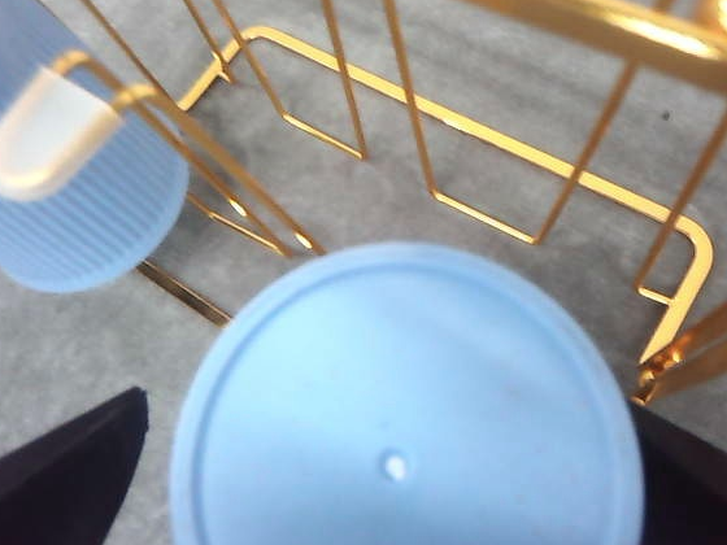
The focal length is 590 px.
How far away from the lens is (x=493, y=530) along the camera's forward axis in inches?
2.75

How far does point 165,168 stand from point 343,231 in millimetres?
75

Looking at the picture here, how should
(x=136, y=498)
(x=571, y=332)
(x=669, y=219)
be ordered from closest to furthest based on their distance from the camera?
(x=571, y=332)
(x=669, y=219)
(x=136, y=498)

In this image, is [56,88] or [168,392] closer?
[56,88]

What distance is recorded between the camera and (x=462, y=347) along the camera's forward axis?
0.077 m

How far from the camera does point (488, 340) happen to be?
77 millimetres

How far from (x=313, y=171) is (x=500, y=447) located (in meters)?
0.197

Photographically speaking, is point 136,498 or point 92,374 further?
point 92,374

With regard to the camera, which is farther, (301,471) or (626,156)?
(626,156)

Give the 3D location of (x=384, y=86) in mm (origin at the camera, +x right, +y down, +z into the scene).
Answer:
(10, -83, 260)

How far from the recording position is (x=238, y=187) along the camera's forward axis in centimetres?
25.9

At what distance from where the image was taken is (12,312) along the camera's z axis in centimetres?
26.4

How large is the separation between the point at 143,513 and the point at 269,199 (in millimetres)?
130

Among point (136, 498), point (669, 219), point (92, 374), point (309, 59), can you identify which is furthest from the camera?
point (309, 59)

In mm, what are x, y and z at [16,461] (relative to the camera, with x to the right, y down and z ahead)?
(-46, 25, 79)

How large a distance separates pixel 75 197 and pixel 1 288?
12.7 cm

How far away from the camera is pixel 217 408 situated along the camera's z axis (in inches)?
3.18

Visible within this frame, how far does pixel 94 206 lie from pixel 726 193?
21.9 cm

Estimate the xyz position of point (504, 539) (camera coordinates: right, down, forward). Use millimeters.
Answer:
(16, 31, 69)

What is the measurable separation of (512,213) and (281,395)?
171 millimetres

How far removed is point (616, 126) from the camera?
0.234m

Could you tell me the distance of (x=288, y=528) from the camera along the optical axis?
0.074m

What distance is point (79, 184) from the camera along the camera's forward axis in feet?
0.565
